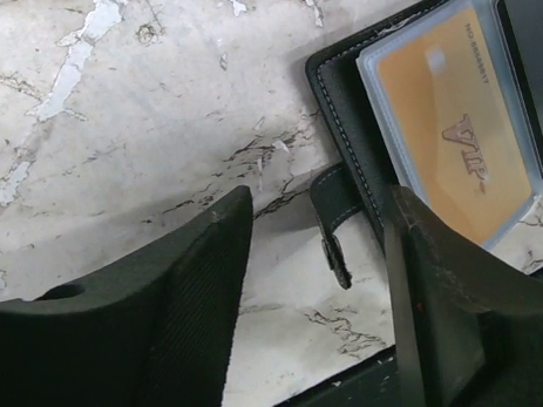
how far the gold credit card @ x=439, y=82 from gripper fingers 6.7 centimeters.
To center the gripper on the card holder @ x=350, y=188, go left or right? Right.
The card holder @ x=350, y=188 — how far ahead of the fingertips along the approach axis? 2.5 centimeters.
